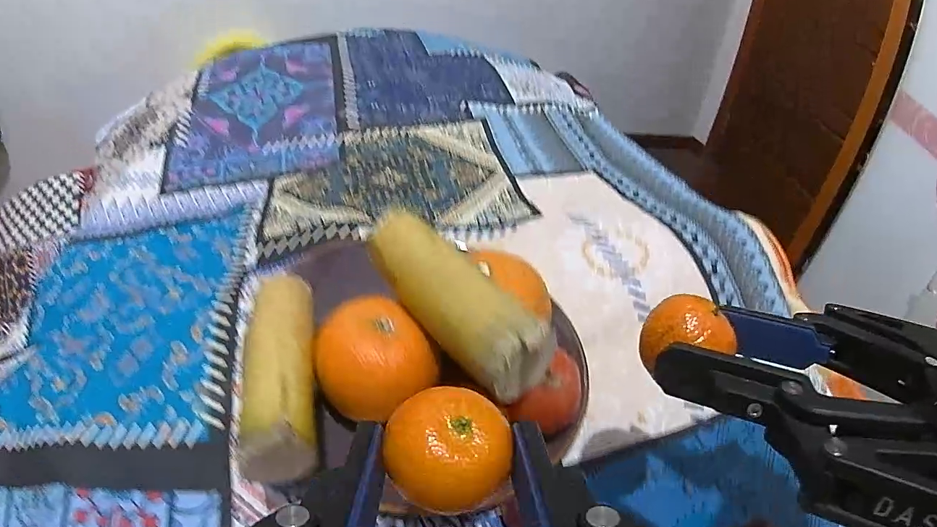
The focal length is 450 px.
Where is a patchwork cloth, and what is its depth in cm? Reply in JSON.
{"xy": [80, 407], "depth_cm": 19.8}
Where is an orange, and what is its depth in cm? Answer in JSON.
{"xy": [447, 452], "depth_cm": 10.3}
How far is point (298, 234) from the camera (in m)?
0.335
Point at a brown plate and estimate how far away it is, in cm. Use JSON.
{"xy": [338, 269], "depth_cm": 28.2}
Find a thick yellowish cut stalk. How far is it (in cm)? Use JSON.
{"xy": [478, 325], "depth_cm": 18.6}
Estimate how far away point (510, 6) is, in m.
1.238
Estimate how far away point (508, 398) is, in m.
0.191
